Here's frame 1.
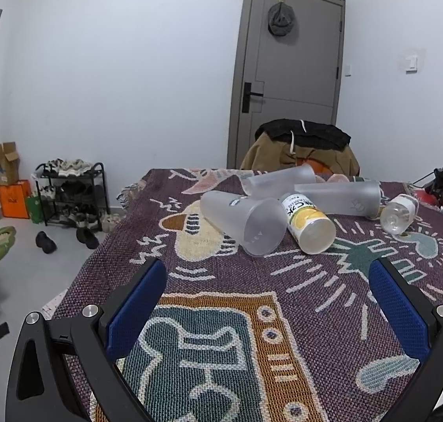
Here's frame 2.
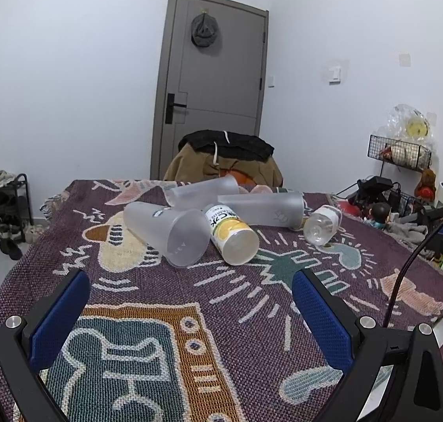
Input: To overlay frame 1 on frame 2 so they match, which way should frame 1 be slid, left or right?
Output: left
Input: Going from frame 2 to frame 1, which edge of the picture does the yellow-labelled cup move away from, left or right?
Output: left
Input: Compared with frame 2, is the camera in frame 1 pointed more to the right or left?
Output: left
